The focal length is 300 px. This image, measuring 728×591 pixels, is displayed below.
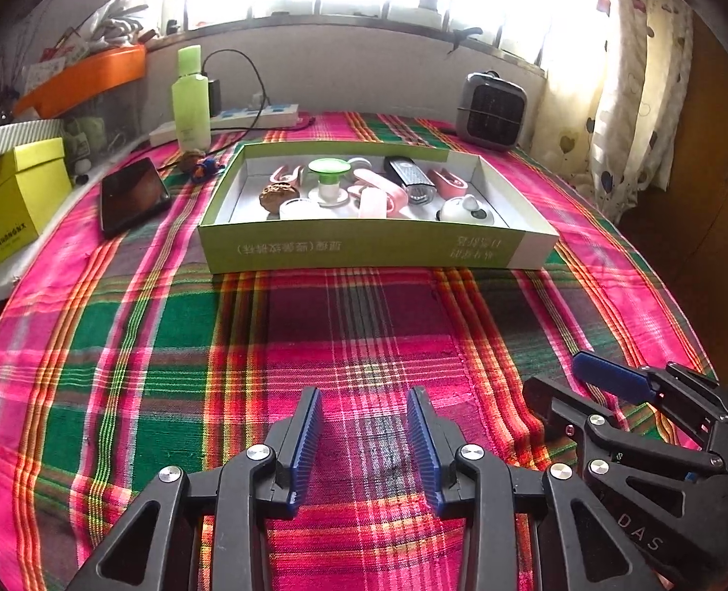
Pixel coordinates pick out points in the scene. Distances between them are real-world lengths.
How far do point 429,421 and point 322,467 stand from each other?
5.0cm

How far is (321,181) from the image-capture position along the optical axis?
225 millimetres

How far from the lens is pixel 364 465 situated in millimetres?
107

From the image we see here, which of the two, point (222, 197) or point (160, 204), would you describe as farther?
point (160, 204)

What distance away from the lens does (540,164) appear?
0.46m

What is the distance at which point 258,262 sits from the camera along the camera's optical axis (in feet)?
0.56

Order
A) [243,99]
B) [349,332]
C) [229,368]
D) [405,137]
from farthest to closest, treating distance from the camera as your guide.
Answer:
1. [243,99]
2. [405,137]
3. [349,332]
4. [229,368]

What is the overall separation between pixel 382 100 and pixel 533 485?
2.291 ft

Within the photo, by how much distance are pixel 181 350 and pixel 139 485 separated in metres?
0.07

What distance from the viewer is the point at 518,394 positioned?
135 mm

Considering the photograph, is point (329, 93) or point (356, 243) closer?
point (356, 243)

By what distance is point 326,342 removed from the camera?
0.15m

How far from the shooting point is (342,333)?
15.2cm

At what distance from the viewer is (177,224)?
205mm

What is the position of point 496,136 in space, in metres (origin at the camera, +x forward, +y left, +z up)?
(0.426, -0.222, 0.275)

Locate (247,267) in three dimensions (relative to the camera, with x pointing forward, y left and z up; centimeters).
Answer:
(17.1, 6.9, 1.8)

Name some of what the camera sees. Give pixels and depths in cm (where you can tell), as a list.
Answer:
- dark phone (132, 194): 22.5 cm
- green bottle (191, 101): 27.2 cm
- curtain (623, 109)
- white round gadget (464, 212): 21.9 cm
- brown nut (278, 195): 19.9 cm
- power strip (256, 117): 36.9 cm

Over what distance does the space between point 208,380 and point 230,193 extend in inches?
5.78
